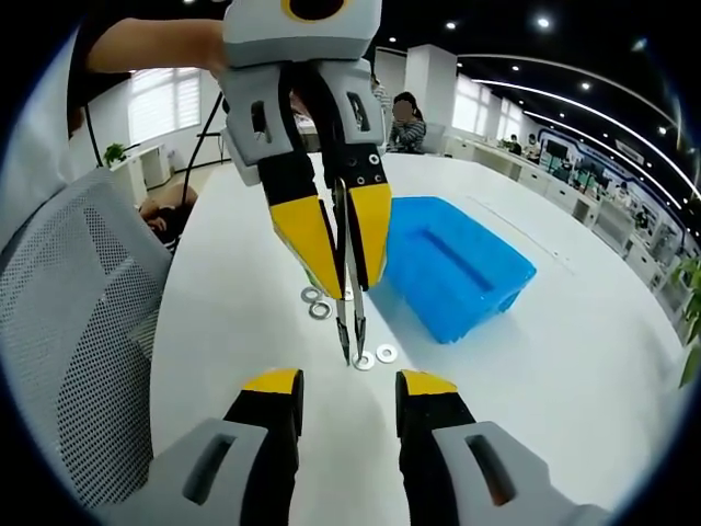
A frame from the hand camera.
**Question:** Tell me: point (368, 364) or point (363, 426), which is nearer the camera?
**Answer:** point (363, 426)

**Question:** Determine whether point (509, 229) is positioned at a distance of less than 0.9 m from the camera.
**Answer:** yes

**Question:** Of point (252, 396) and point (221, 324), which lies nearer to the camera?
**Answer:** point (252, 396)

**Question:** Measure how far point (341, 125) and point (363, 426) are from each other. [metres]
**Answer:** 0.166 m

**Question:** Which has the larger distance to the camera, point (459, 114) or point (341, 125)?
**Answer:** point (459, 114)

